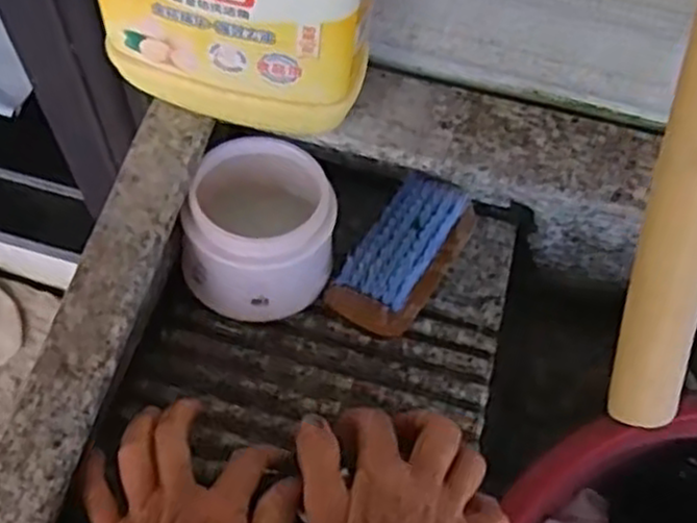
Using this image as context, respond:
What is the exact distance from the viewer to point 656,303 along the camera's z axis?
10.39 inches

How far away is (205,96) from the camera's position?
18.16 inches

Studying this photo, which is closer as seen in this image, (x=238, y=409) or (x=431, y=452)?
(x=431, y=452)

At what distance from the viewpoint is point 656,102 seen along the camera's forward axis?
1.578 feet

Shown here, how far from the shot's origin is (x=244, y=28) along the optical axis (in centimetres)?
40.3

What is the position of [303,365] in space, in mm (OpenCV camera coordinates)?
(-29, 66, 517)

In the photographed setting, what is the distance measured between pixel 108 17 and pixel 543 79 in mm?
254

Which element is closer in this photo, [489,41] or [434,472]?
[434,472]

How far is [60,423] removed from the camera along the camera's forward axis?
40.3 cm

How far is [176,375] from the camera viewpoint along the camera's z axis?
50.4 centimetres

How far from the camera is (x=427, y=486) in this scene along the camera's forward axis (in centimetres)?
42.4

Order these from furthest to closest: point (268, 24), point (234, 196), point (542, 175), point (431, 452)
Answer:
point (234, 196), point (542, 175), point (431, 452), point (268, 24)

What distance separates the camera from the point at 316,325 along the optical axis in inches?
21.07

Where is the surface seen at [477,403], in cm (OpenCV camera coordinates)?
(8.0, 8.9, 51.3)

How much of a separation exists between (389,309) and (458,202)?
96 millimetres

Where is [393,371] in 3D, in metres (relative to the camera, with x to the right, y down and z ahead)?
(0.028, 0.070, 0.519)

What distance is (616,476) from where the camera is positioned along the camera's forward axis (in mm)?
529

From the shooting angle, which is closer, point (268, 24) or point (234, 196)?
point (268, 24)

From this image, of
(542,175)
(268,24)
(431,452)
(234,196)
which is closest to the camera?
(268,24)

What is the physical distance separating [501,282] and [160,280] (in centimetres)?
23.1

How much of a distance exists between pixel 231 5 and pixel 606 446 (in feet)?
1.133

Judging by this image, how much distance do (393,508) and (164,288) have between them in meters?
0.217

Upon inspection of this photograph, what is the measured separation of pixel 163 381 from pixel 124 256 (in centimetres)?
9.6
